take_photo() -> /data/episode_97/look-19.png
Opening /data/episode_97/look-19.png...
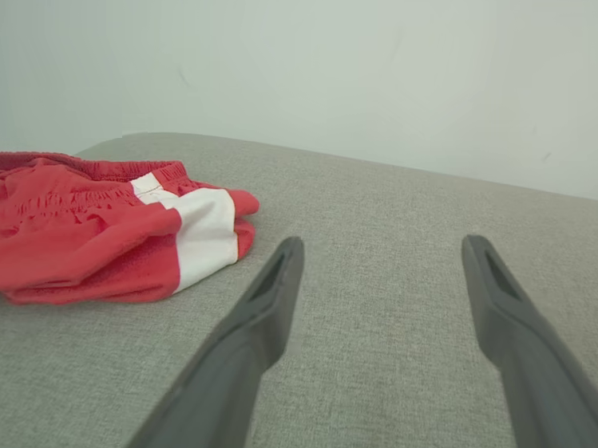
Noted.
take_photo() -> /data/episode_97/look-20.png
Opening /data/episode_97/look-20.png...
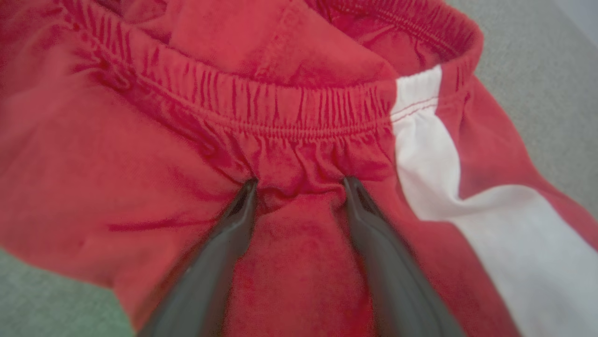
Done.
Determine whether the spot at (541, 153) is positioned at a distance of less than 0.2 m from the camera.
Yes
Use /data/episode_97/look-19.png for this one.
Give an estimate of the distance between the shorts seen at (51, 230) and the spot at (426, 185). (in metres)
0.31
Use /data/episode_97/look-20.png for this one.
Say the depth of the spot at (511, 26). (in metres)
0.11
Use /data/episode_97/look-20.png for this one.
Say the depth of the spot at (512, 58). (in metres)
0.10
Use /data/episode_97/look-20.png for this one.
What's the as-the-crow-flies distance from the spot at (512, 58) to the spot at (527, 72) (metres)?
0.01
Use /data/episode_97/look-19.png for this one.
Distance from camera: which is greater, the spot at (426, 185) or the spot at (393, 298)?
spot at (426, 185)
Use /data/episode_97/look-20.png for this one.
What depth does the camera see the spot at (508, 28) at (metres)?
0.10
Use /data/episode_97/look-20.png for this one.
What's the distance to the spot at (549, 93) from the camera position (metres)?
0.11
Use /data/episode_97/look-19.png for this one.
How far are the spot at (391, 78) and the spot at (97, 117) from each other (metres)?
0.49
